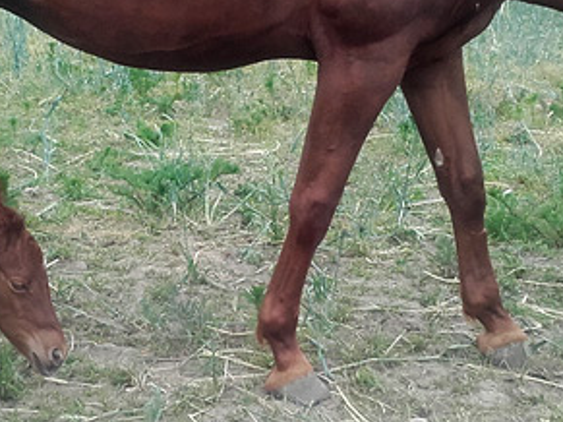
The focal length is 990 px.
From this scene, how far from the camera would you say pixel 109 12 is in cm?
323

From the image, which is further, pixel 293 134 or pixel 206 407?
pixel 293 134

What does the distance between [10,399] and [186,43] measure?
1336 millimetres

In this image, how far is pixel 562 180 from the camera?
17.5 feet

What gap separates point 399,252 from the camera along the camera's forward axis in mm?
4774

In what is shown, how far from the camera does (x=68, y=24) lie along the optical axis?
3.28m

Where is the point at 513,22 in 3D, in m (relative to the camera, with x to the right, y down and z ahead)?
(2.21, -1.80, 9.53)

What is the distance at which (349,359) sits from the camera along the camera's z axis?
3.72 meters

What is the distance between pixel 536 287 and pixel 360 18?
1866 mm

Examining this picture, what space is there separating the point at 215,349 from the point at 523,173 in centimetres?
268

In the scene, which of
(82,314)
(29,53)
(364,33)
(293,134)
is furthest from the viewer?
(29,53)

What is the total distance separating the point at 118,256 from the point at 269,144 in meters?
1.77

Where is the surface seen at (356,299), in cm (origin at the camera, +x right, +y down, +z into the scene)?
(32, 37, 429)

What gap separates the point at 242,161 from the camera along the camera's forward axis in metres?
5.76

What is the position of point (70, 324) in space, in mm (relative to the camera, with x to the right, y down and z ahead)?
(-833, 445, 3915)

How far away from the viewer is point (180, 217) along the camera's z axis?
4.94 m

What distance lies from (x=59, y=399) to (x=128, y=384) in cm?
27

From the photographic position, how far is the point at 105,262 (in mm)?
4479

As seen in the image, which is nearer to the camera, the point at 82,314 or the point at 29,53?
the point at 82,314

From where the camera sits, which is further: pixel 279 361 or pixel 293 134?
pixel 293 134

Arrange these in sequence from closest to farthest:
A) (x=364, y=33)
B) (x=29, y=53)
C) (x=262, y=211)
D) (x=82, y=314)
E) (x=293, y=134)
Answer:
(x=364, y=33) < (x=82, y=314) < (x=262, y=211) < (x=293, y=134) < (x=29, y=53)

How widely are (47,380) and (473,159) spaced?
1767 mm

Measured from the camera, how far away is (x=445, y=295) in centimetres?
438
